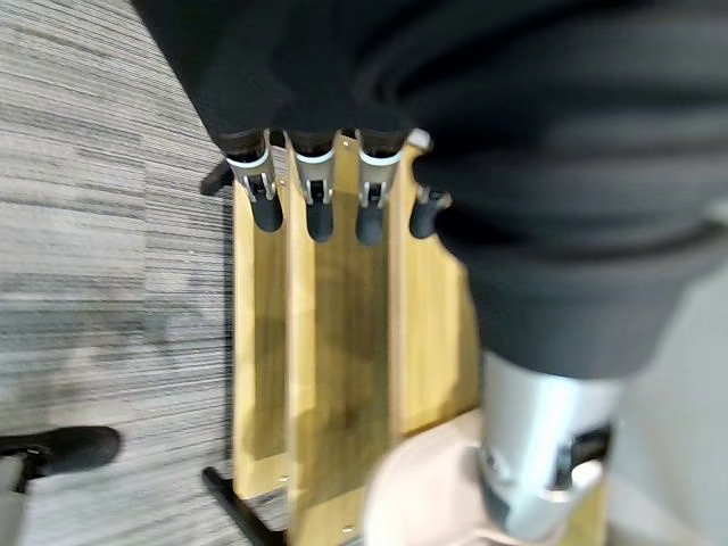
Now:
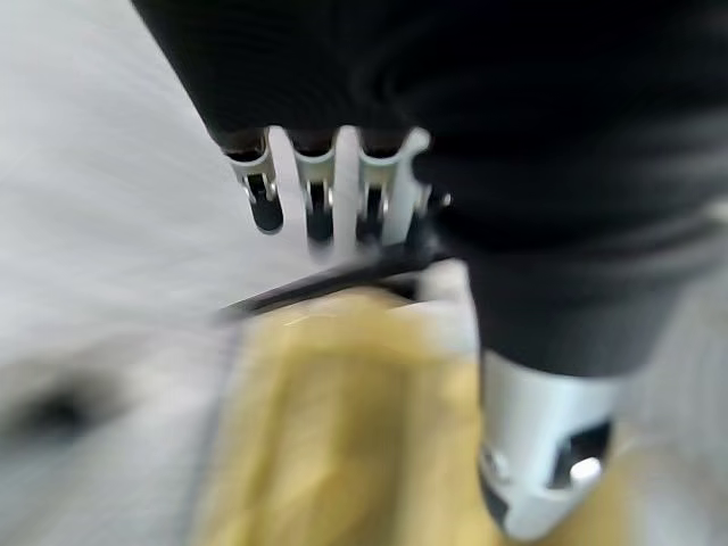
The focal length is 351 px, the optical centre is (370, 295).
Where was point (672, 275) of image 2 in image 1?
on the gripper
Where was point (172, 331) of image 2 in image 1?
[198, 204]
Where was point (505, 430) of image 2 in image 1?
on the gripper
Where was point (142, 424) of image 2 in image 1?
[189, 287]
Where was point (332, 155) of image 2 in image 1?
on the gripper
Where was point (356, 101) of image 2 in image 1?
on the gripper
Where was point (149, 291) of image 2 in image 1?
[169, 166]
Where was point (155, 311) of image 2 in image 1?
[178, 185]
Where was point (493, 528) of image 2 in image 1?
hidden
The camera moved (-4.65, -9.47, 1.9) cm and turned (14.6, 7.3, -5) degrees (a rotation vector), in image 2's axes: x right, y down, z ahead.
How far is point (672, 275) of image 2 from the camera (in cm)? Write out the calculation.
In image 1: it moves with the camera, so can't triangulate
Depth ≈ 5.3 cm
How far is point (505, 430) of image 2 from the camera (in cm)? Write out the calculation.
In image 1: it moves with the camera, so can't triangulate
Depth ≈ 7.7 cm
